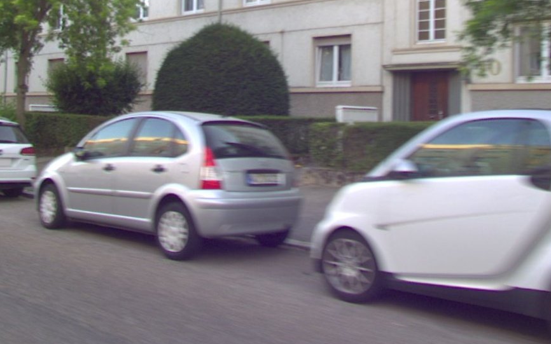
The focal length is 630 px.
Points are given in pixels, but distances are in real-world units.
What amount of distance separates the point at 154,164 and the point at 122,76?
1701cm

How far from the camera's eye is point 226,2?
2398 centimetres

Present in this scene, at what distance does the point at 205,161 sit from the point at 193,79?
34.0 feet

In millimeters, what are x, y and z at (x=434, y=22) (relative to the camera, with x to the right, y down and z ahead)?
(5520, -5048, 21760)

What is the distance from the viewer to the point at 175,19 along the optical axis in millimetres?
25885

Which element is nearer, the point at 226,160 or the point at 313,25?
the point at 226,160

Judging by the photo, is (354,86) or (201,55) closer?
(201,55)

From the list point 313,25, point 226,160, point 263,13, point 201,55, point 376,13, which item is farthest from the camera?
point 263,13

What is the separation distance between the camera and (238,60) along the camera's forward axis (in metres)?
16.6

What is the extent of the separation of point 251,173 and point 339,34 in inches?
587

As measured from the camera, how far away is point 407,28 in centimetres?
1931

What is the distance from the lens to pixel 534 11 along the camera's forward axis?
384 inches

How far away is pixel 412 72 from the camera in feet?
64.1

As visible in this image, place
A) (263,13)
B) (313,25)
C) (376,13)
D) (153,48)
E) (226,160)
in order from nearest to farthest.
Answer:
1. (226,160)
2. (376,13)
3. (313,25)
4. (263,13)
5. (153,48)

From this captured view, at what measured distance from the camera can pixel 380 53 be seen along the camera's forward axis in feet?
64.6

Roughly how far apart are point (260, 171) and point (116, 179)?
1.68 metres

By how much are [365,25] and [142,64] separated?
11736mm

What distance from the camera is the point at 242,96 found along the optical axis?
16445 millimetres

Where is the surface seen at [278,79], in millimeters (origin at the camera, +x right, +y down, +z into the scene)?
(102, -2512, 17663)

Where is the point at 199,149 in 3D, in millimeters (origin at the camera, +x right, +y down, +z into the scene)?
(-901, -260, 7530)

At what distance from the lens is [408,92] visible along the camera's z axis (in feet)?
64.2

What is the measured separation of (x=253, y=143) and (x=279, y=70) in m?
11.0

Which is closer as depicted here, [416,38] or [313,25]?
[416,38]
